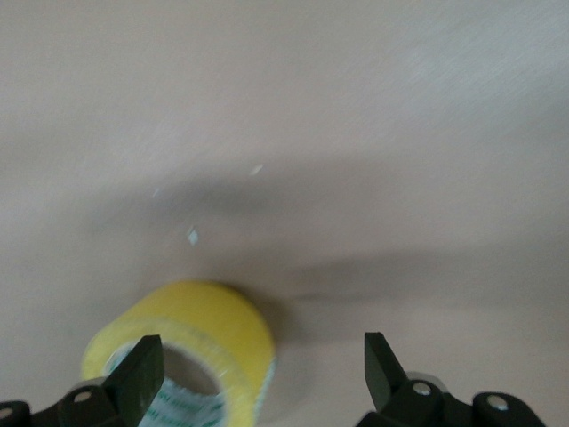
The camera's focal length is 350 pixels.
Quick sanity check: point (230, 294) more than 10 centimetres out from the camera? yes
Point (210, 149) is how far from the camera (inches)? Point (210, 149) sits about 8.0 inches away.
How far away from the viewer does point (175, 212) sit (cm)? Around 21.6 centimetres.
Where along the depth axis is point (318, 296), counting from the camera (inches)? About 8.2 inches from the camera.
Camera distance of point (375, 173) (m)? The depth is 0.186 metres.
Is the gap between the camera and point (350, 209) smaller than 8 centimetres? no
